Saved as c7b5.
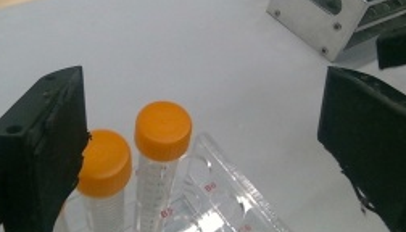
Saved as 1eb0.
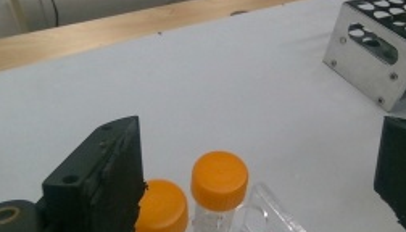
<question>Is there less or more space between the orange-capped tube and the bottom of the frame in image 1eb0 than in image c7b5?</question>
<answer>Less.</answer>
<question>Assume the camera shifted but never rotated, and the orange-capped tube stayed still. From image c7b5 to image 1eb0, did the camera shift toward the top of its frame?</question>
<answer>Yes.</answer>
